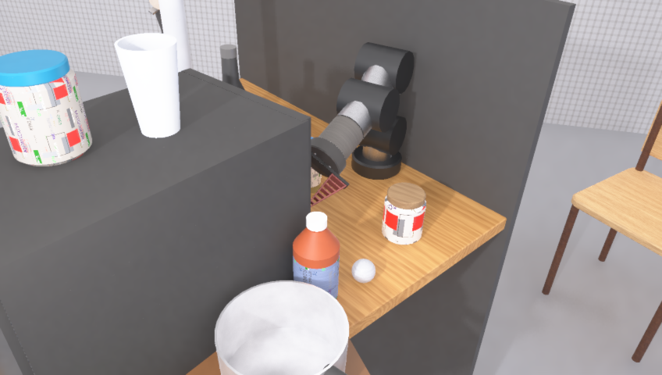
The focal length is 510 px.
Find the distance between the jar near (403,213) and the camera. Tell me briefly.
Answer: Around 90.0 cm.
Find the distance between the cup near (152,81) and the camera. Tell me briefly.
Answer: Around 60.2 cm.
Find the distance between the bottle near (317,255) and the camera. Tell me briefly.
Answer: Around 73.4 cm.
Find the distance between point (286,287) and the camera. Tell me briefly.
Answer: Around 72.8 cm.
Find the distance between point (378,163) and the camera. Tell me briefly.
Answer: Around 112.0 cm.
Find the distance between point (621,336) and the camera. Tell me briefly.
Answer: Around 188.6 cm.
